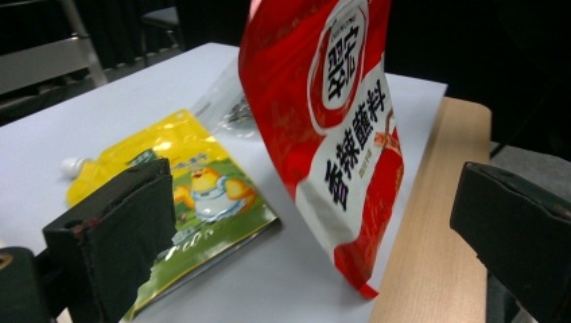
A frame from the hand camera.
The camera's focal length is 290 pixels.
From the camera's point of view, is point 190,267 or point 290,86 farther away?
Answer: point 190,267
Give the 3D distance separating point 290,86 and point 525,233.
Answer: about 0.091 m
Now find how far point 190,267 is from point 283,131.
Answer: about 0.136 m
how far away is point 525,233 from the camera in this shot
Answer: about 0.067 m
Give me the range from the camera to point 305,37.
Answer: about 0.121 m
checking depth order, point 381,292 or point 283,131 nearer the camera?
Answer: point 283,131
